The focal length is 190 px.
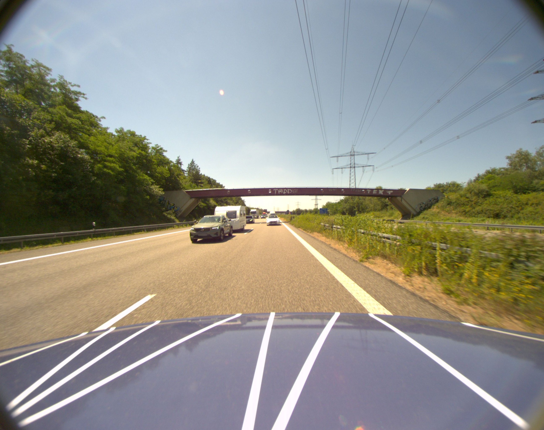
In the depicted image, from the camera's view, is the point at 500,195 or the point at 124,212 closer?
the point at 124,212

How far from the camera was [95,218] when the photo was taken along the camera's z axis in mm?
20546

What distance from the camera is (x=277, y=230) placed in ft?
63.5

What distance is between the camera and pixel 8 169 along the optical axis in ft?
42.6

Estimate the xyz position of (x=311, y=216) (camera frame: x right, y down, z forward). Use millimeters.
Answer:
(4272, -76, 21397)

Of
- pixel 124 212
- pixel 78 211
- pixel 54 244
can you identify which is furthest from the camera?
pixel 124 212

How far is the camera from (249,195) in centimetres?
3898

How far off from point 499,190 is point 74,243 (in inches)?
2447

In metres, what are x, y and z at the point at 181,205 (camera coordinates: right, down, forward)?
(-17.60, -2.31, 36.59)

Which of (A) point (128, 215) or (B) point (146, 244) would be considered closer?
(B) point (146, 244)

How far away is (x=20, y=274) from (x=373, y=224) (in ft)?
41.0

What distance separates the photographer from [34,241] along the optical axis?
35.6 ft

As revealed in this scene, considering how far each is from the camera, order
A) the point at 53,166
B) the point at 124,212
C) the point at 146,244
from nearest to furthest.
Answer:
the point at 146,244 < the point at 53,166 < the point at 124,212

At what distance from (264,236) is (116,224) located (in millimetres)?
18881

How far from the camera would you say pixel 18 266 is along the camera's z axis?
7144mm

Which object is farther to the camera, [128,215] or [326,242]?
[128,215]

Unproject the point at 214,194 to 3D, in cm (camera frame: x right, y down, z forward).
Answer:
(-1127, -440, 3690)

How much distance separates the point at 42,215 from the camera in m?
16.2

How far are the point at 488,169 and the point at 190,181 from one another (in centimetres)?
8480

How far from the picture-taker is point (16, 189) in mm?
13829

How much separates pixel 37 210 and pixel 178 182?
2788cm

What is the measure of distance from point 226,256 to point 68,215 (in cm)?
1931

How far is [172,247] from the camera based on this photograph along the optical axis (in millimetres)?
10466
